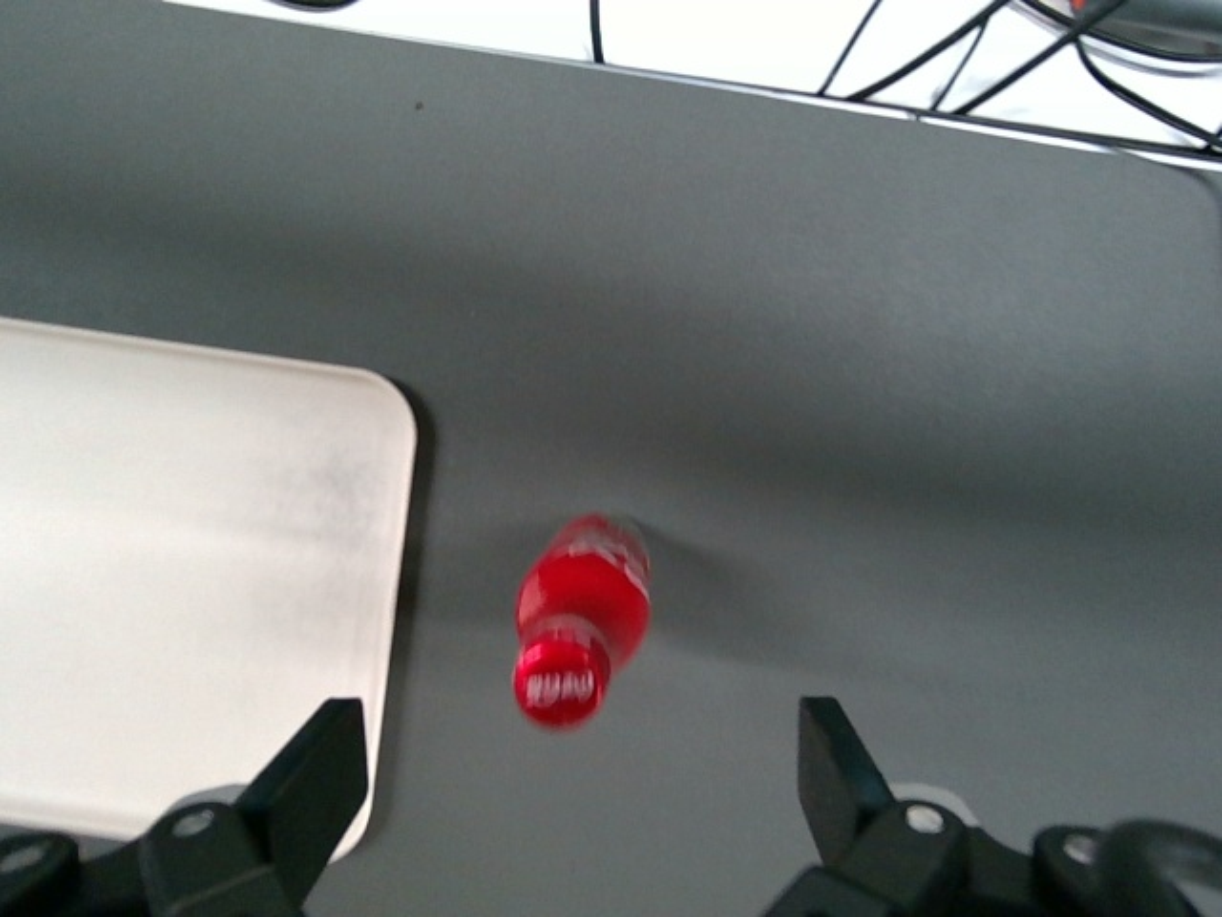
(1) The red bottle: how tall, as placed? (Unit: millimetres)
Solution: 184 mm
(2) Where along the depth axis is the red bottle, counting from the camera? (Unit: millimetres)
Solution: 244 mm
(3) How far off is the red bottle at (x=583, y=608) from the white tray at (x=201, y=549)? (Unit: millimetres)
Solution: 262 mm
